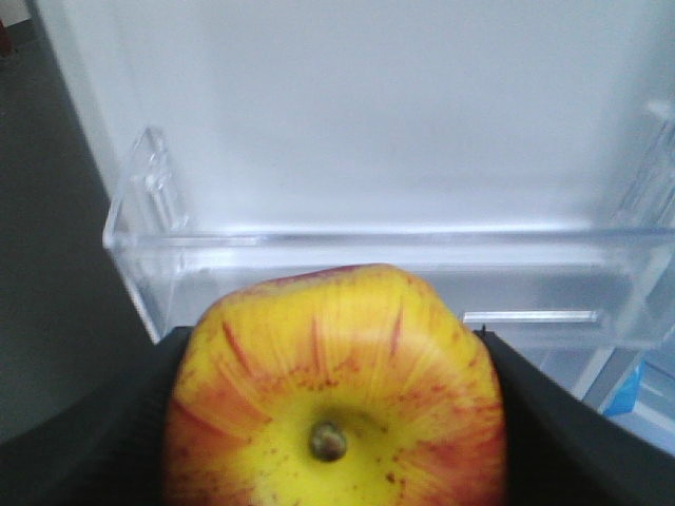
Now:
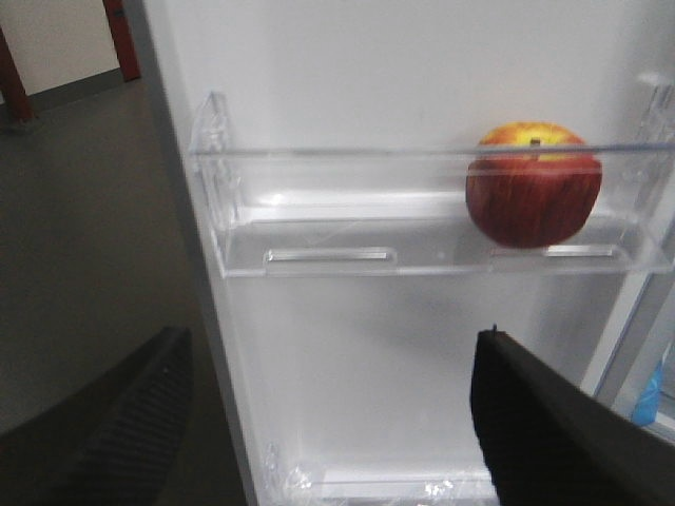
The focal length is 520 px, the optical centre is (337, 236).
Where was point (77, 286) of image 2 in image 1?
[66, 234]
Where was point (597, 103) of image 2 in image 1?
[596, 135]
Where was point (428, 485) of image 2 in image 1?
hidden
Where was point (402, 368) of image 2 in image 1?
hidden
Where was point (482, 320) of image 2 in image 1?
hidden
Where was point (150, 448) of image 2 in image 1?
on the gripper
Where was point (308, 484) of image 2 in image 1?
hidden
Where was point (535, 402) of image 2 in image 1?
on the gripper
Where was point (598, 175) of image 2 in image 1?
moved
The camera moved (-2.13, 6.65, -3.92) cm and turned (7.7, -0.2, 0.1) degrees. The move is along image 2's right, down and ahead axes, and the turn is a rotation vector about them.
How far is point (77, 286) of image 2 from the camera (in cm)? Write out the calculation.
In image 1: (66, 234)
Lens distortion: small
With the camera's turn undone = (66, 234) rotated by (-7.7, 0.2, -0.1) degrees = (66, 305)
Parallax in y = 305 − 286 = 19 px
Pixels from centre = 305 − 236 = 69 px
Depth = (focal length × move down − pixels from centre × move ahead) ÷ parallax = (520 × 6.65 − 69 × (-3.92)) ÷ 19 = (3458 − (-270.48)) ÷ 19 = 3728.48 ÷ 19 = 196.2 cm
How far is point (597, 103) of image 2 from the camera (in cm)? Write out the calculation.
In image 1: (596, 135)
Lens distortion: small
With the camera's turn undone = (596, 135) rotated by (-7.7, 0.2, -0.1) degrees = (594, 206)
Parallax in y = 206 − 103 = 103 px
Pixels from centre = 206 − 236 = -30 px
Depth = (focal length × move down − pixels from centre × move ahead) ÷ parallax = (520 × 6.65 − (-30) × (-3.92)) ÷ 103 = (3458 − 117.6) ÷ 103 = 3340.4 ÷ 103 = 32.4 cm
